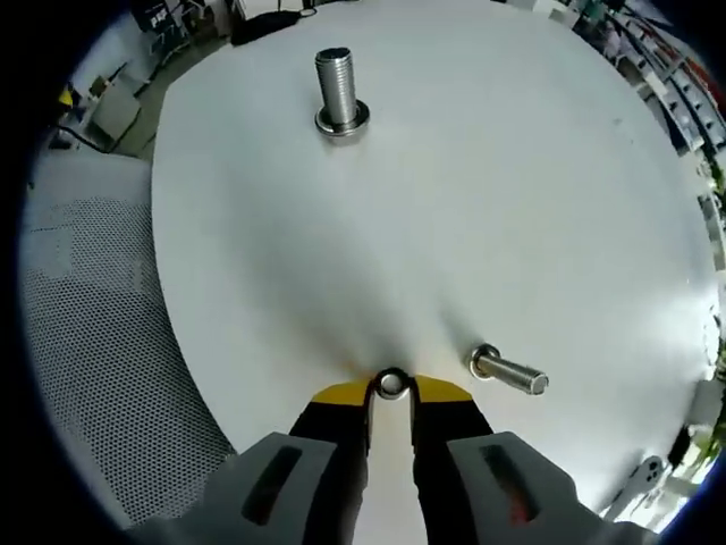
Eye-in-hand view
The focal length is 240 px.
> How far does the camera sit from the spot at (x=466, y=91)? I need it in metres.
0.163
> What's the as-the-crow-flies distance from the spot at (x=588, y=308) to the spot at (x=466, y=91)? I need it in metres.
0.213
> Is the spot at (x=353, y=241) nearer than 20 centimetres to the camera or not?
Yes.
